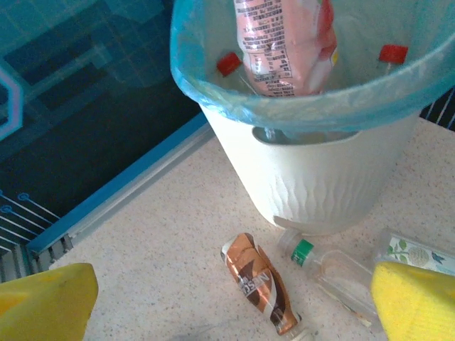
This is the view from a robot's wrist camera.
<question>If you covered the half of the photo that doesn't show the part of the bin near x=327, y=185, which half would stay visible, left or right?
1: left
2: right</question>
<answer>2</answer>
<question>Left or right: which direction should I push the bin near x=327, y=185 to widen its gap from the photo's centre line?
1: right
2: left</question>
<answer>1</answer>
